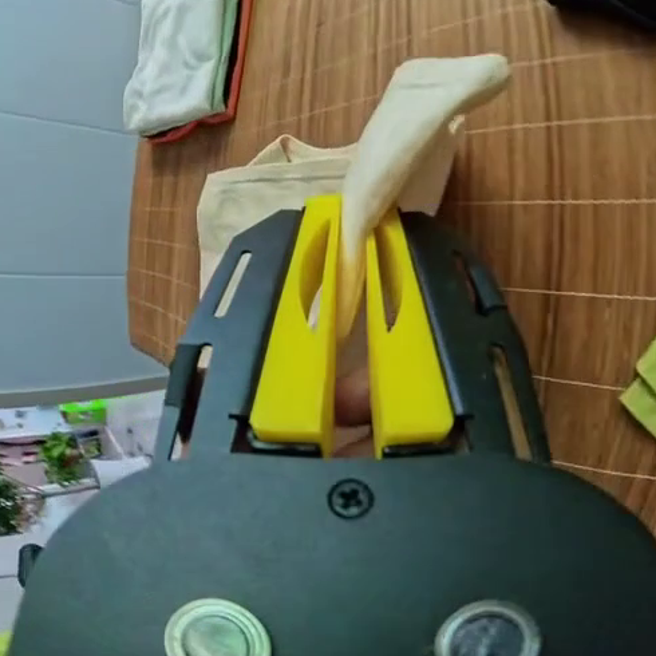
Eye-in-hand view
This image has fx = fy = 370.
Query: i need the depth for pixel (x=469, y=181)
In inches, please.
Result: 13.3 in.
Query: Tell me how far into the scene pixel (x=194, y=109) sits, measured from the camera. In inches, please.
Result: 23.8 in.
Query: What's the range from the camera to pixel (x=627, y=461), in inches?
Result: 10.6 in.
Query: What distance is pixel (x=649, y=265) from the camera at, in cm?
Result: 23.9 cm.
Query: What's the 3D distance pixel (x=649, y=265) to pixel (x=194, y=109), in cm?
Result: 74.8 cm.
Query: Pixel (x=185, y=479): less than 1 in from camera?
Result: No.
